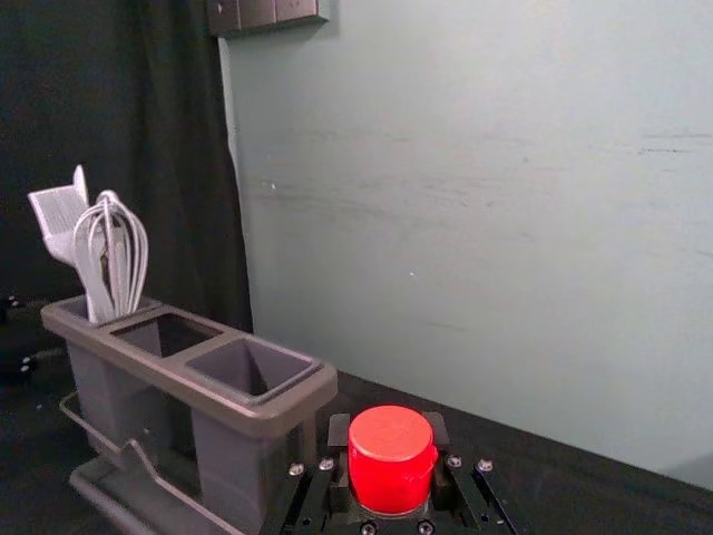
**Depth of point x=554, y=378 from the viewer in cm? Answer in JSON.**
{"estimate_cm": 71.5}

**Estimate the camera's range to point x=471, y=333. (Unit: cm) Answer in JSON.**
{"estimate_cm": 77.2}

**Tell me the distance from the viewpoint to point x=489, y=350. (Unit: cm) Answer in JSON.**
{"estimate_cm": 76.2}

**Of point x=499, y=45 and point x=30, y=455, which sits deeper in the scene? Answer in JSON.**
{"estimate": "point x=499, y=45"}

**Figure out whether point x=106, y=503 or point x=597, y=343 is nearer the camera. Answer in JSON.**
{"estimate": "point x=106, y=503"}

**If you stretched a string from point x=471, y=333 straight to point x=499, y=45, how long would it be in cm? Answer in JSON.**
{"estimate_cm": 46.0}

